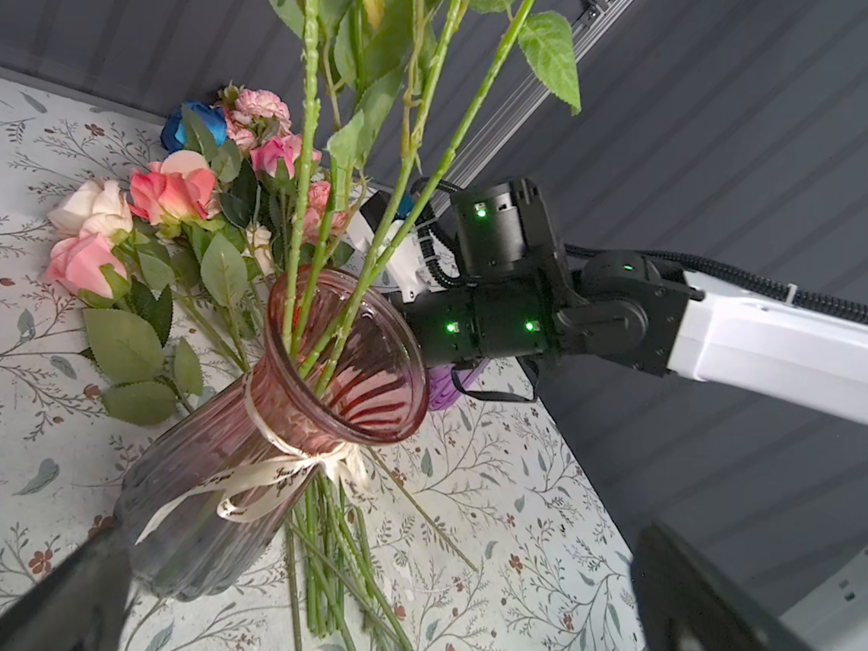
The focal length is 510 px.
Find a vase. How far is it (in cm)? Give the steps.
Location: (195, 552)
Opposite edges: (156, 595), (389, 303)
Apparent size = √((389 - 156)² + (595 - 303)²) = 374 px
Actual size ≈ 22.2 cm
Distance = focal length · actual size / apparent size = 510 · 22.2 / 374 = 30.3 cm
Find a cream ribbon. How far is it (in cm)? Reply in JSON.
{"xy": [277, 466], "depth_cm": 25.6}
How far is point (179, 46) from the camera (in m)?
0.62
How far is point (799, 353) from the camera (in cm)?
30.8
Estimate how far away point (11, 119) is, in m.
0.49
